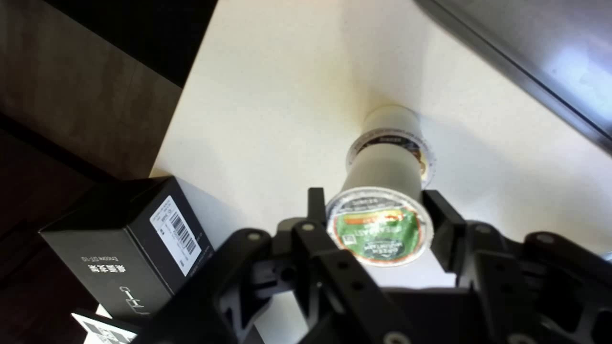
does the surface at (580, 98) sit further than 10 centimeters away from the lens yes
Now find how far the surface at (333, 59) is from the surface at (262, 196). Give it in centimeters. Reply in plain English. distance from the surface at (262, 196) to the surface at (333, 59) is roughly 13.1 centimeters
How far into the scene is the surface at (175, 326), counting from the camera? Give it in centimeters. Reply in plain English. Relative to the camera, the surface at (175, 326) sits at a depth of 8.0 centimeters.
